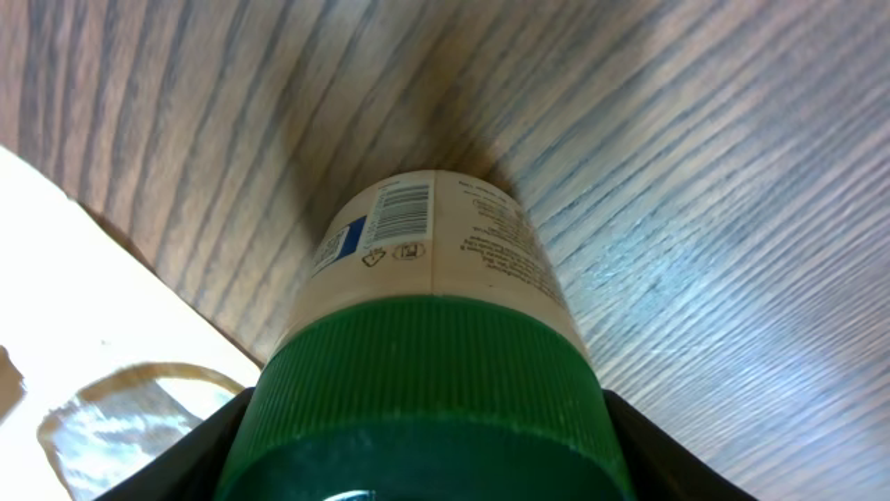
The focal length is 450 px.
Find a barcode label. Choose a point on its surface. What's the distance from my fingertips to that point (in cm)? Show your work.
Where the fingertips would meet: pixel (440, 414), depth ≈ 9.5 cm
Barcode label: pixel (399, 217), depth ≈ 10.0 cm
Forward = object depth − fingertip depth = 10.0 − 9.5 = 0.5 cm
Right of the fingertips ≈ -0.9 cm
Down from the fingertips ≈ -4.2 cm
Distance = √(forward² + right² + down²) = √(0.5² + (-0.9)² + (-4.2)²) = 4.3 cm
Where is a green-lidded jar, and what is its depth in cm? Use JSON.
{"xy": [427, 401], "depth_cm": 5.7}
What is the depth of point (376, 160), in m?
0.132
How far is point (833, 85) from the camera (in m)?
0.117
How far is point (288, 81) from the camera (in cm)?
12.1
